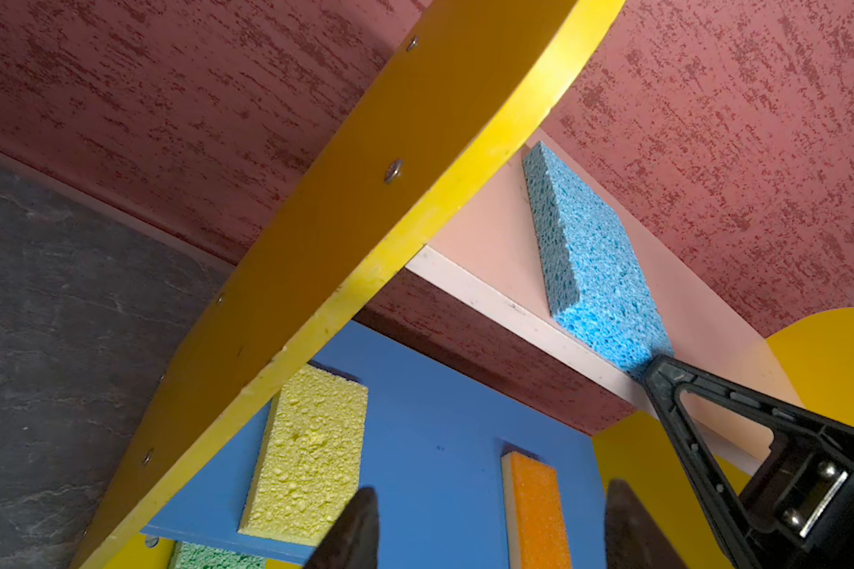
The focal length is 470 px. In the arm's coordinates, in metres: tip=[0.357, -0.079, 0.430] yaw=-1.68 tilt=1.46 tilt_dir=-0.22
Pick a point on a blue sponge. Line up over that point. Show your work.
Blue sponge: pixel (601, 300)
Where the gripper would land: below the picture
Gap right in the picture ≈ 0.061 m
Gap up in the picture ≈ 0.100 m
Picture right, in the arm's axes = (cos(yaw), sin(yaw)) = (cos(-1.68), sin(-1.68)) = (-0.109, -0.994)
Picture up, in the arm's axes = (-sin(yaw), cos(yaw)) = (0.994, -0.109)
Move = gap right × picture right + gap up × picture up = 0.061 × (-0.109, -0.994) + 0.100 × (0.994, -0.109) = (0.093, -0.072) m
Target = tip + move = (0.357, -0.079) + (0.093, -0.072) = (0.450, -0.151) m
Length of the move = √(0.093² + (-0.072)²) = 0.118 m
Lined up before the move (within 0.02 m)? 0.118 ≥ 0.02, so no
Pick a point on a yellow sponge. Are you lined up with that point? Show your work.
Yellow sponge: pixel (305, 476)
Where the gripper would land: below the picture
Gap right in the picture ≈ 0.059 m
Gap up in the picture ≈ 0.137 m
Picture right, in the arm's axes = (cos(yaw), sin(yaw)) = (cos(-1.68), sin(-1.68)) = (-0.109, -0.994)
Picture up, in the arm's axes = (-sin(yaw), cos(yaw)) = (0.994, -0.109)
Move = gap right × picture right + gap up × picture up = 0.059 × (-0.109, -0.994) + 0.137 × (0.994, -0.109) = (0.130, -0.074) m
Target = tip + move = (0.357, -0.079) + (0.130, -0.074) = (0.487, -0.153) m
Length of the move = √(0.130² + (-0.074)²) = 0.150 m
Lined up (within 0.02 m)? 0.150 ≥ 0.02, so no
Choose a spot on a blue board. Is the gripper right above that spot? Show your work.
Blue board: pixel (439, 432)
Where the gripper would land: below the picture
Gap right in the picture ≈ 0.182 m
Gap up in the picture ≈ 0.229 m
Picture right, in the arm's axes = (cos(yaw), sin(yaw)) = (cos(-1.68), sin(-1.68)) = (-0.109, -0.994)
Picture up, in the arm's axes = (-sin(yaw), cos(yaw)) = (0.994, -0.109)
Move = gap right × picture right + gap up × picture up = 0.182 × (-0.109, -0.994) + 0.229 × (0.994, -0.109) = (0.208, -0.206) m
Target = tip + move = (0.357, -0.079) + (0.208, -0.206) = (0.565, -0.285) m
Length of the move = √(0.208² + (-0.206)²) = 0.293 m
Lined up (within 0.02 m)? 0.293 ≥ 0.02, so no
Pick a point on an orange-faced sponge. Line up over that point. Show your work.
Orange-faced sponge: pixel (536, 528)
Where the gripper would land: below the picture
Gap right in the picture ≈ 0.296 m
Gap up in the picture ≈ 0.172 m
Picture right, in the arm's axes = (cos(yaw), sin(yaw)) = (cos(-1.68), sin(-1.68)) = (-0.109, -0.994)
Picture up, in the arm's axes = (-sin(yaw), cos(yaw)) = (0.994, -0.109)
Move = gap right × picture right + gap up × picture up = 0.296 × (-0.109, -0.994) + 0.172 × (0.994, -0.109) = (0.139, -0.313) m
Target = tip + move = (0.357, -0.079) + (0.139, -0.313) = (0.496, -0.392) m
Length of the move = √(0.139² + (-0.313)²) = 0.342 m
Lined up before the move (within 0.02 m)? 0.342 ≥ 0.02, so no
